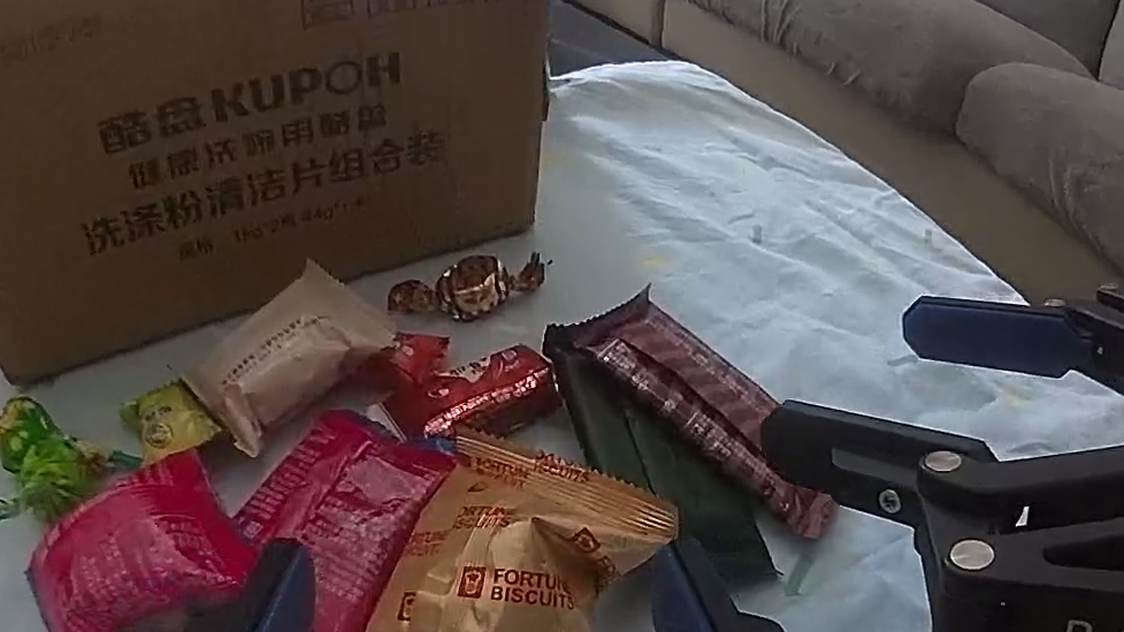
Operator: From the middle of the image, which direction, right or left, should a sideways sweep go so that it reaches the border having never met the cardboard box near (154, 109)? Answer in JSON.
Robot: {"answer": "right"}
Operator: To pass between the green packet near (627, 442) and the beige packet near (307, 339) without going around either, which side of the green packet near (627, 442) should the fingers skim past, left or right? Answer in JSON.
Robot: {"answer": "left"}
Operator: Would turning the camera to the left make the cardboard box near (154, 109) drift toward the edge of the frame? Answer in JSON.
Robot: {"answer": "no"}
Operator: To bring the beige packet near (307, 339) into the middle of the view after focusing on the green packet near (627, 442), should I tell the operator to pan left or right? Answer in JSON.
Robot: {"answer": "left"}
